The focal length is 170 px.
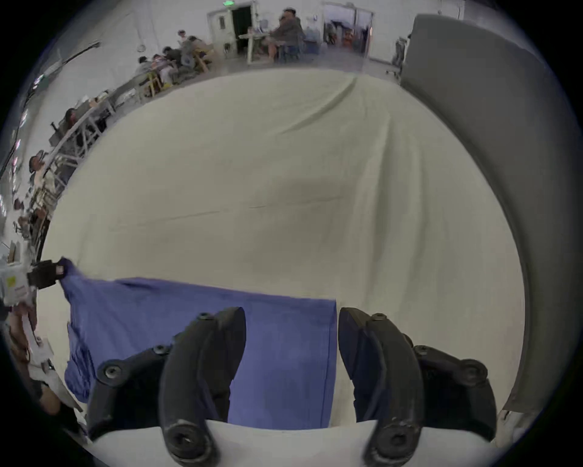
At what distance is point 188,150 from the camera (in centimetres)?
29.7

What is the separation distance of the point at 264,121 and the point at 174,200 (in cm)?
24.8

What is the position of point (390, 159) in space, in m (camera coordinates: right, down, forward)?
(0.185, -0.137, 0.269)

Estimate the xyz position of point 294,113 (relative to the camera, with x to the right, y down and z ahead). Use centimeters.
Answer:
(0.8, -28.0, 34.1)

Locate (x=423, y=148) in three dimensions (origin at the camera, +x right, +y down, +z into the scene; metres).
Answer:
(0.310, -0.199, 0.295)

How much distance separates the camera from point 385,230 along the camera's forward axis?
0.684 ft

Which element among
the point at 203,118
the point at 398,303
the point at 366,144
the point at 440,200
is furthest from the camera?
the point at 203,118

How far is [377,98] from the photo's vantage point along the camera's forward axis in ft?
1.364

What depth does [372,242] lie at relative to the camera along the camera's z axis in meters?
0.203

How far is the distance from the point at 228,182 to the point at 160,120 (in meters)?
0.518

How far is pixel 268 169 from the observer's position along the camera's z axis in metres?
0.257

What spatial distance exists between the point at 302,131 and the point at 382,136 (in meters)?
0.177

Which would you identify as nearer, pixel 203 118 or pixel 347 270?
pixel 347 270

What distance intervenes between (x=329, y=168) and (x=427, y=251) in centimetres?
19.5

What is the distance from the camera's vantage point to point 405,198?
0.231 meters

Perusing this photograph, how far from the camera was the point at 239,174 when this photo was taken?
0.838ft

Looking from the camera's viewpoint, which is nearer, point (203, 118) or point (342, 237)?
point (342, 237)

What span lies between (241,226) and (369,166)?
0.225m

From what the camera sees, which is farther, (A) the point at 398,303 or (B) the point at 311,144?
(B) the point at 311,144

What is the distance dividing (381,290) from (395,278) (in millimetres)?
25

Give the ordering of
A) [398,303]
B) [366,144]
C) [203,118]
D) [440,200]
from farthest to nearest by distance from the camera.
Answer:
[203,118] > [366,144] > [440,200] > [398,303]

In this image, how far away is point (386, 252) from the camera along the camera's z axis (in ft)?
0.657

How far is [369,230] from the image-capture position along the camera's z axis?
0.684ft
